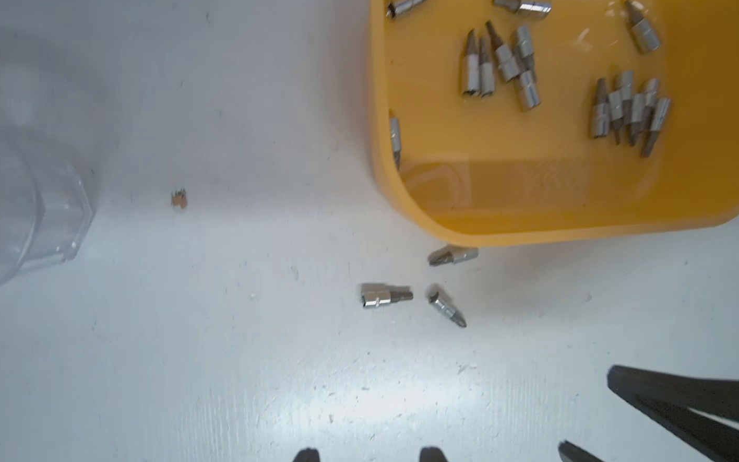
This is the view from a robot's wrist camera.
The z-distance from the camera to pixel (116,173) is 184 millimeters.
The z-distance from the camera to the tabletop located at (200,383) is 201 millimeters.
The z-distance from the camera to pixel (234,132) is 201 millimeters.
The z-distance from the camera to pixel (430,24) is 236 millimeters.
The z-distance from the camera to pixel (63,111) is 176 millimeters.
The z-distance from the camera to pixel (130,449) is 190 millimeters.
